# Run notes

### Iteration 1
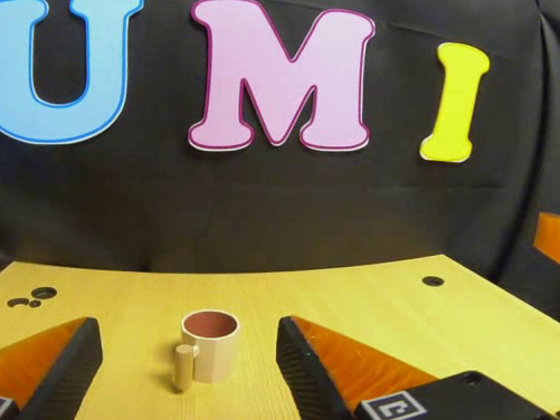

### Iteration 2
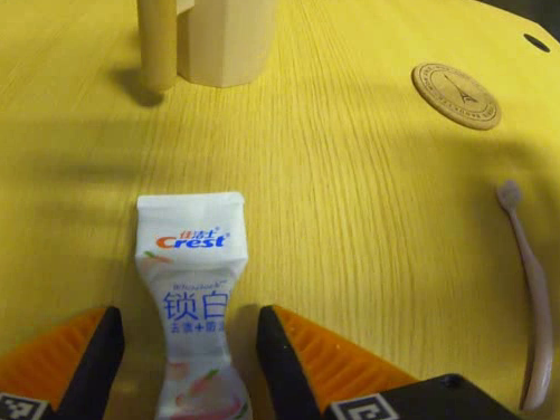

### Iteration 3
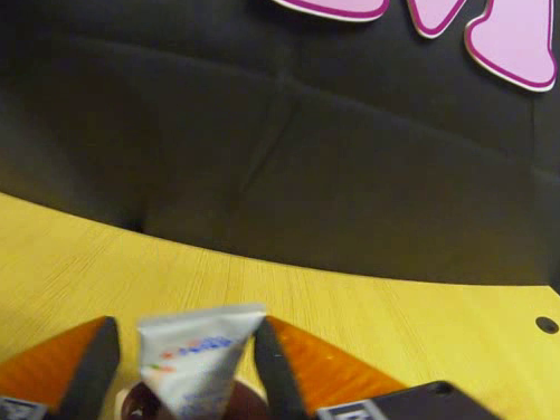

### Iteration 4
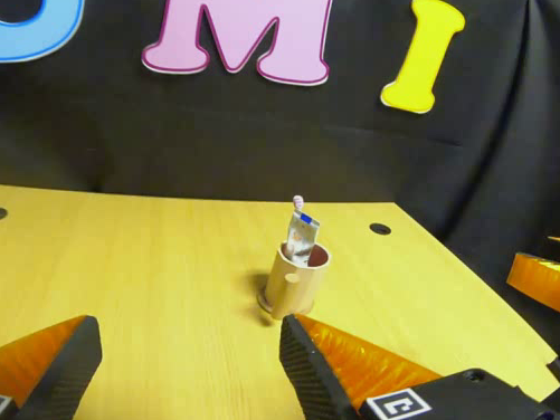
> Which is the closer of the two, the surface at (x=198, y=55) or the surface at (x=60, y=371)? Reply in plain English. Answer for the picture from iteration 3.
Of the surface at (x=198, y=55) and the surface at (x=60, y=371), the one in front from the camera's view is the surface at (x=60, y=371).
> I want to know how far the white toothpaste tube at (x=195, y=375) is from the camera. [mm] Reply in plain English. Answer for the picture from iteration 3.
The white toothpaste tube at (x=195, y=375) sits 133 millimeters from the camera.
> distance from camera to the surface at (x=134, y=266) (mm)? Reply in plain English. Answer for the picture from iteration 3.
From the lens, the surface at (x=134, y=266) is about 369 millimeters away.
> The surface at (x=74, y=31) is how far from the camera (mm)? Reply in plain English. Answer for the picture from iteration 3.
The distance between the lens and the surface at (x=74, y=31) is 256 millimeters.
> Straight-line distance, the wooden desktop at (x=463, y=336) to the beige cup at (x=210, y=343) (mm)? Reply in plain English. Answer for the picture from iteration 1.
Measured in 3D, the distance from the wooden desktop at (x=463, y=336) to the beige cup at (x=210, y=343) is 460 millimeters.
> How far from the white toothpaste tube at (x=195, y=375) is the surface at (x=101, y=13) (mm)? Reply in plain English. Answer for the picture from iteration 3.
Going straight from the surface at (x=101, y=13) to the white toothpaste tube at (x=195, y=375) covers 330 millimeters.
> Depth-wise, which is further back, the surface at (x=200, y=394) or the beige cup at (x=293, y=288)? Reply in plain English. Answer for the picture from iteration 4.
For the surface at (x=200, y=394) versus the beige cup at (x=293, y=288), the deeper object is the beige cup at (x=293, y=288).
